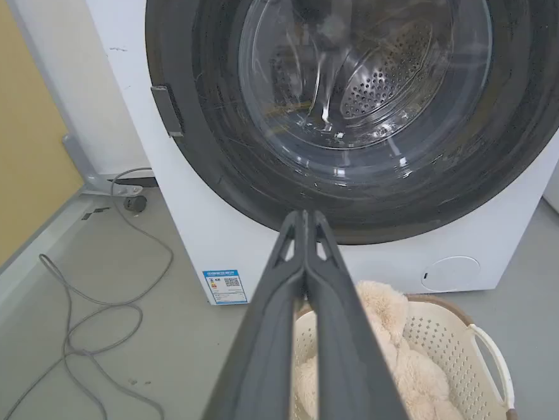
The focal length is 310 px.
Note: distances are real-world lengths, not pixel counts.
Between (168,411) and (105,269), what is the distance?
456 millimetres

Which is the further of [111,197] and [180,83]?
[111,197]

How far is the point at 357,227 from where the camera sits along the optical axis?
0.466m

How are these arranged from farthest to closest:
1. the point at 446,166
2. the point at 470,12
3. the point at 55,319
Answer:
the point at 55,319
the point at 446,166
the point at 470,12

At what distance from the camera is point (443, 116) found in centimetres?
41.2

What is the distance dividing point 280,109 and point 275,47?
0.081 metres

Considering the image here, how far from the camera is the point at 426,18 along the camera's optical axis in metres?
0.342

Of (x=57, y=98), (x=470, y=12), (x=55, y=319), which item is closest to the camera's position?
(x=470, y=12)

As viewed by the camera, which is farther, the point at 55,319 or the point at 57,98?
the point at 57,98

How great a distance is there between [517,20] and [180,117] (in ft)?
1.295

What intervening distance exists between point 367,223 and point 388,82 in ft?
0.671

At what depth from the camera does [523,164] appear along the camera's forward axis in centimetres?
36.7

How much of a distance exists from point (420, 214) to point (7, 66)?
1038mm

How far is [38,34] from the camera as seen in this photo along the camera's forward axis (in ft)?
2.773

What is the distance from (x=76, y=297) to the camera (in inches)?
31.90

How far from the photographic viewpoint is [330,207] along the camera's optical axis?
456 mm

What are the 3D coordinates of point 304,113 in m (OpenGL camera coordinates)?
(0.035, 0.137, -0.437)

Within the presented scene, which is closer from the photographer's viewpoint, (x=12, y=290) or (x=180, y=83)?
(x=180, y=83)

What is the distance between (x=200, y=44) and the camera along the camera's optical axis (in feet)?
1.121

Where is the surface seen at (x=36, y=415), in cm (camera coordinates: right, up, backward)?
(-44.9, -38.1, -59.5)

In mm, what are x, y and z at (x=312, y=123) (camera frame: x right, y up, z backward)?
(48, 125, -446)

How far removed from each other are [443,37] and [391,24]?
0.068 m

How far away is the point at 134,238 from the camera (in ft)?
3.143
